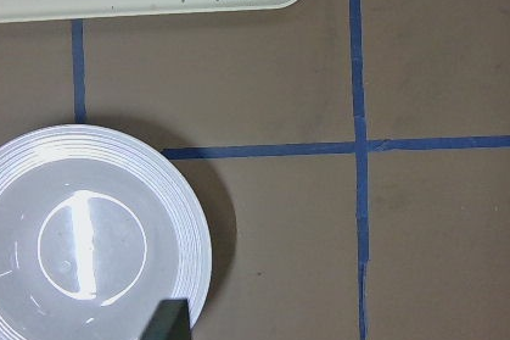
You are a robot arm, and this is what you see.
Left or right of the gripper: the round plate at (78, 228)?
Left
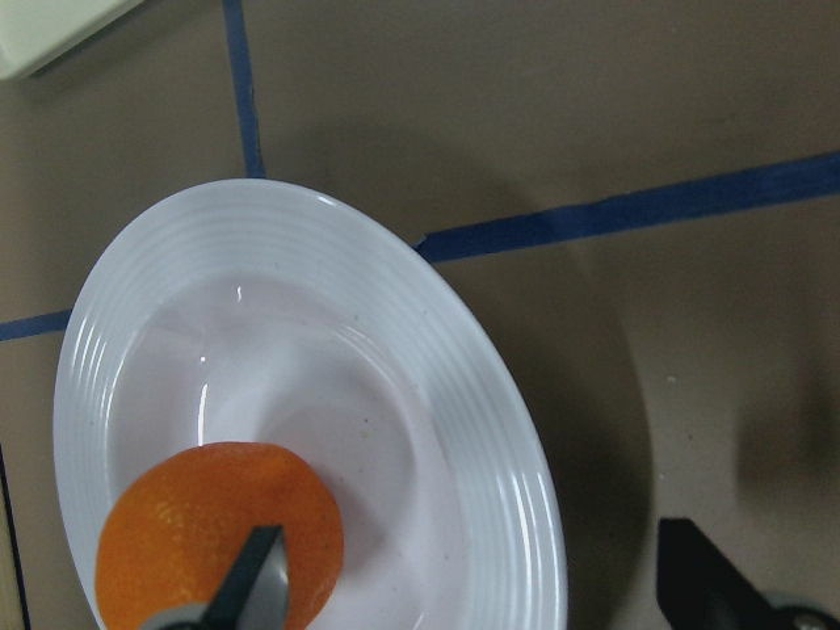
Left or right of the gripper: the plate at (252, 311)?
Left
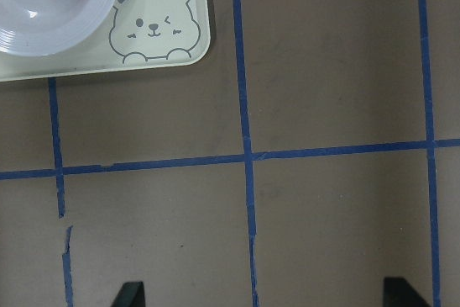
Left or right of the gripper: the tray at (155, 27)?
Left
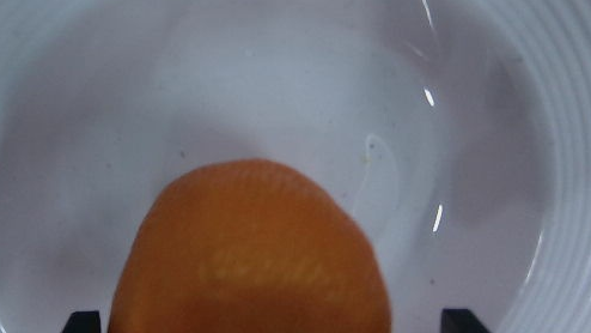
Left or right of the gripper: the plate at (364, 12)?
Right
